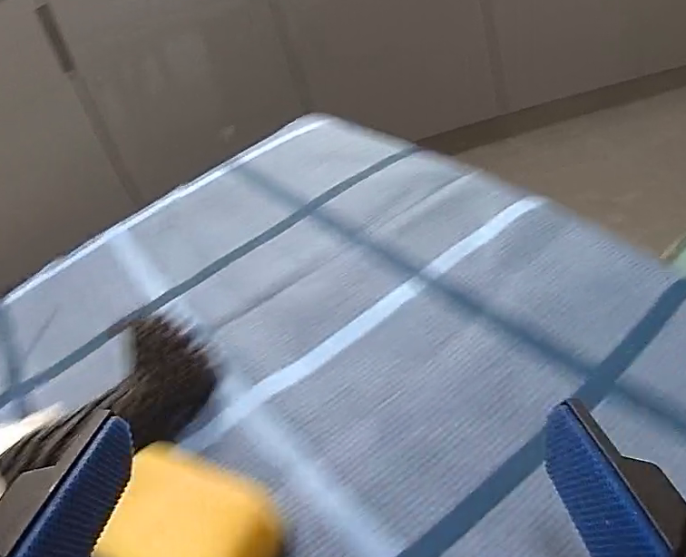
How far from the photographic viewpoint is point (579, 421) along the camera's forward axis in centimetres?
9.9

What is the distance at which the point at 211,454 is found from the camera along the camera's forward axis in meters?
0.227

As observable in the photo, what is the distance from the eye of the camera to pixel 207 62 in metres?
1.027

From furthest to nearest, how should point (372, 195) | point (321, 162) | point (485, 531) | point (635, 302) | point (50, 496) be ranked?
point (321, 162) → point (372, 195) → point (635, 302) → point (485, 531) → point (50, 496)

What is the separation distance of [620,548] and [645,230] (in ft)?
3.333

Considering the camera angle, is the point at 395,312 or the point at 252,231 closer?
the point at 395,312

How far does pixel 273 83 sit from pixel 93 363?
909 millimetres

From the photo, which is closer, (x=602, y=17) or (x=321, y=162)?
(x=321, y=162)

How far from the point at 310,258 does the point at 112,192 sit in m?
0.994

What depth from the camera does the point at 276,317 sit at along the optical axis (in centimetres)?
28.1

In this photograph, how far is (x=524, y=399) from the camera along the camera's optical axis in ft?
0.685

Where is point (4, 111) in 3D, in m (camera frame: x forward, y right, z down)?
(0.985, -0.709, -0.346)

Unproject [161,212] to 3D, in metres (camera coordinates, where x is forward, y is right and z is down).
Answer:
(0.392, -0.132, -0.047)

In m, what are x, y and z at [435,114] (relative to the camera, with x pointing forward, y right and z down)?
(1.192, 0.204, -0.360)

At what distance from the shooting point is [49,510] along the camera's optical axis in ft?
0.242

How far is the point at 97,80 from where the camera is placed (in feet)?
3.278

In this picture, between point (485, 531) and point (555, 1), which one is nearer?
point (485, 531)

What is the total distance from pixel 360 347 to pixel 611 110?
4.201 feet

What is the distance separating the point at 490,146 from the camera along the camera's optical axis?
126.1cm

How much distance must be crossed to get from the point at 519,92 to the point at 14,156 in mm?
1141

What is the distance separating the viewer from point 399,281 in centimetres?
27.8

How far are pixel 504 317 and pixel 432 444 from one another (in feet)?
0.229

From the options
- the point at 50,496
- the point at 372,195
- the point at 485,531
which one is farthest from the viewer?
the point at 372,195
